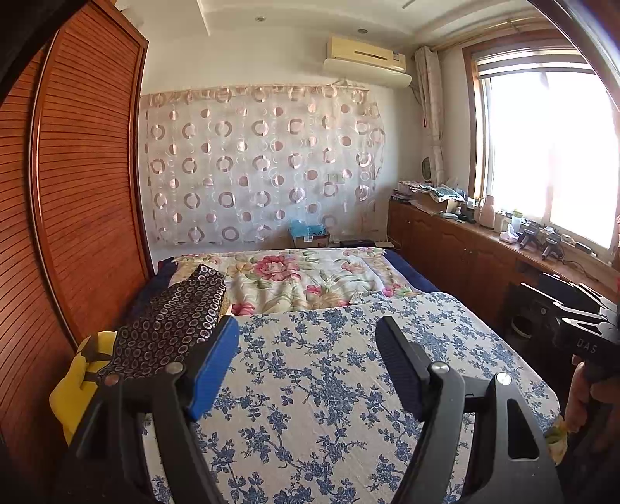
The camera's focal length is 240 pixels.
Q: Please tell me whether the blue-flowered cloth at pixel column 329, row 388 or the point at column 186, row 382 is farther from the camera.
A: the blue-flowered cloth at pixel column 329, row 388
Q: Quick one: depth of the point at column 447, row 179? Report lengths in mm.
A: 1886 mm
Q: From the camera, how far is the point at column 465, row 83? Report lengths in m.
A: 1.297 m
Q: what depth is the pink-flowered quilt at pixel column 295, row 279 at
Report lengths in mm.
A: 1181 mm
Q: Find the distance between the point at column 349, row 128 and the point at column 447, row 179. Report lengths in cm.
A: 103.5 cm
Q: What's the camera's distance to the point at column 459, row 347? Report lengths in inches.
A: 14.9 in
